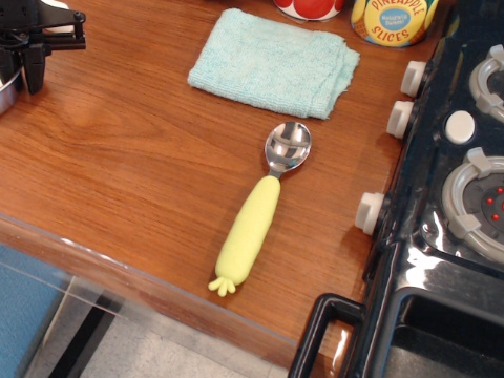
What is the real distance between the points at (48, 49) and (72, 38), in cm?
2.1
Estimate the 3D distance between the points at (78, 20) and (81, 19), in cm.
0.3
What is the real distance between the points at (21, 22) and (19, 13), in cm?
0.8
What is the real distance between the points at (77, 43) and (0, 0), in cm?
6.9
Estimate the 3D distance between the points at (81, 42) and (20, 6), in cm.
5.7
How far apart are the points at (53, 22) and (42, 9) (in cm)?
1.9
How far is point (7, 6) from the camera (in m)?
0.456
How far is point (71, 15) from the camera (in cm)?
48.5
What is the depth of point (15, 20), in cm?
46.5
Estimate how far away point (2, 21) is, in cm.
46.4
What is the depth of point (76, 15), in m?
0.485
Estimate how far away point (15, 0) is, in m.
0.453
